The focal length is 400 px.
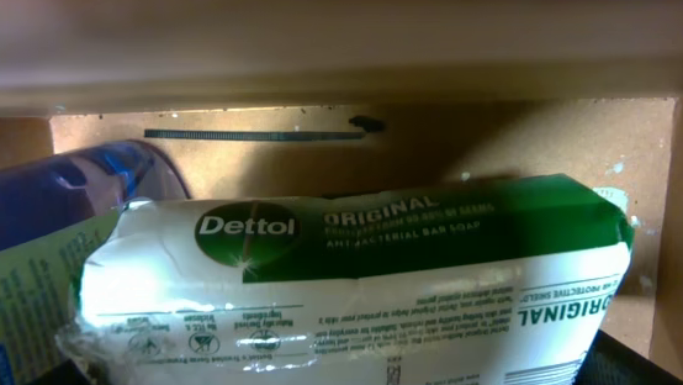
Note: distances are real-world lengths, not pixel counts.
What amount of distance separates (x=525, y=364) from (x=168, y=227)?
2.32 inches

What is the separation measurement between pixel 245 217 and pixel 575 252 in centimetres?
5.0

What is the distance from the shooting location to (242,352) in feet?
0.192

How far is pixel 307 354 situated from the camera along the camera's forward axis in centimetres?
5.9

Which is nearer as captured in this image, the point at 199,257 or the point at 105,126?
the point at 199,257

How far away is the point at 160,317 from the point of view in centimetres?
5.8

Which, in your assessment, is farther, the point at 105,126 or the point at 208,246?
the point at 105,126

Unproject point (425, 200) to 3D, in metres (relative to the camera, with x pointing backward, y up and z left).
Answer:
(-0.065, -0.001, -0.014)

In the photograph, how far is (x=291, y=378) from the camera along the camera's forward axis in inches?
2.38

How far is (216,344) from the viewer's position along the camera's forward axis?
5.8 centimetres

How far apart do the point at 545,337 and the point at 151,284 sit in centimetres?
5.9

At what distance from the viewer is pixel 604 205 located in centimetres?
6.1

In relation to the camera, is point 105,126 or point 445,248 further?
point 105,126

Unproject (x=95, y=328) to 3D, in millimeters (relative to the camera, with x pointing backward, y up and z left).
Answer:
(-58, -19, 35)

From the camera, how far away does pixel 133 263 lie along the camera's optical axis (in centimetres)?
5.7

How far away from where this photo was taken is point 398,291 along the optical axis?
5.6 cm

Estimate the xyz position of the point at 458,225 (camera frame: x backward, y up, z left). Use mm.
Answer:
(-59, -5, -18)

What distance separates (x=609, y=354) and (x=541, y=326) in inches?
0.76

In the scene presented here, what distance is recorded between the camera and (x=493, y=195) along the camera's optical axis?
0.064 m
